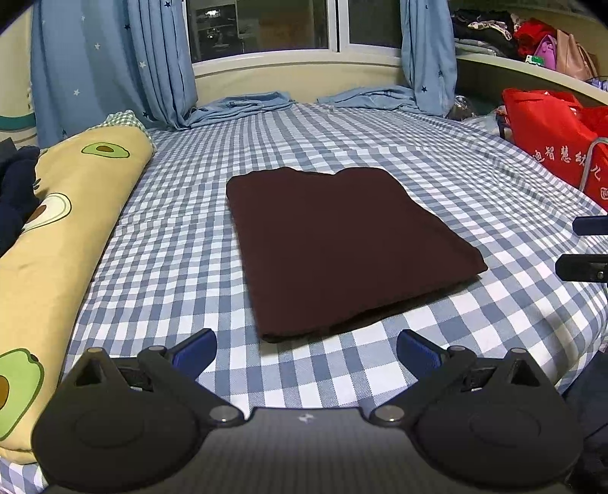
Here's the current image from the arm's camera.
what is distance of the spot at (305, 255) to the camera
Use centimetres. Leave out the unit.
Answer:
32.4
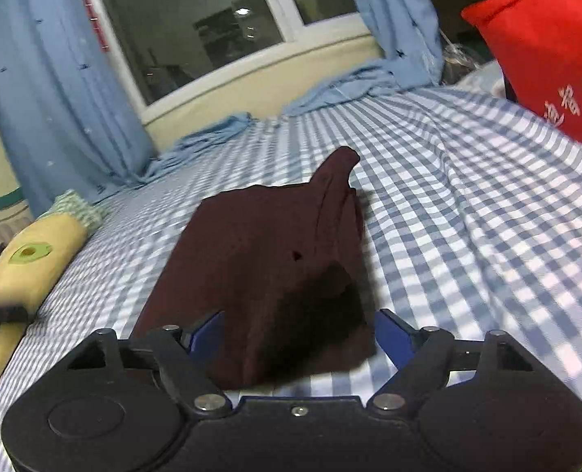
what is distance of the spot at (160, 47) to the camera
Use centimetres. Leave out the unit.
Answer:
123.0
